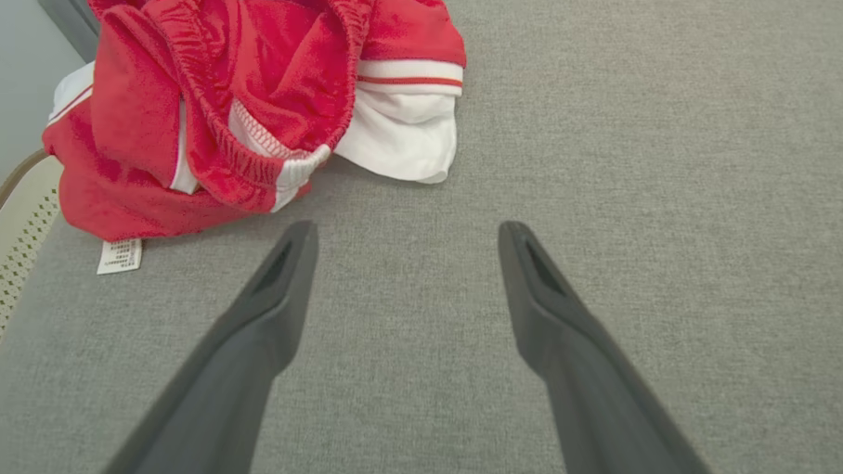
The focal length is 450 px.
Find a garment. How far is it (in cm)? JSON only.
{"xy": [237, 77], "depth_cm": 19.4}
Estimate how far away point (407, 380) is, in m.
0.202
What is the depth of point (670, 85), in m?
0.271
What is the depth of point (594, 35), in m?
0.300
